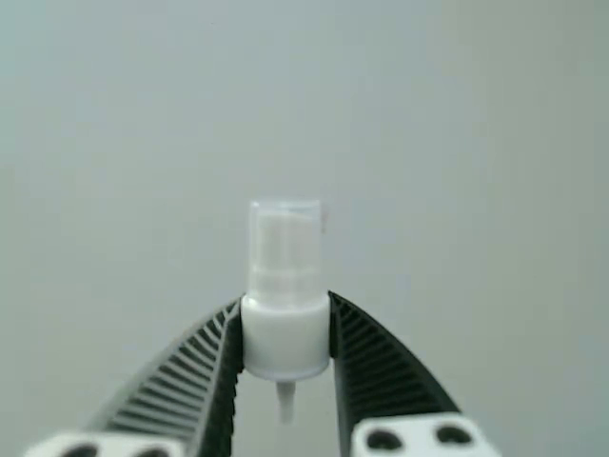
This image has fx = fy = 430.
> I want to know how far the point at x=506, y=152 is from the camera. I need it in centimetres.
approximately 44.4 cm
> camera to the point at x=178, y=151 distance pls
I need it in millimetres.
approximately 413 mm
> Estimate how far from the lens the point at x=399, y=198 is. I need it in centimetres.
approximately 43.7 cm
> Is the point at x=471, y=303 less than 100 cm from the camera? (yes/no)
yes
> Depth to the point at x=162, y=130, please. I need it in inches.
approximately 16.2 in
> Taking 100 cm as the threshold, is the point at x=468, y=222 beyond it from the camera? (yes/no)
no
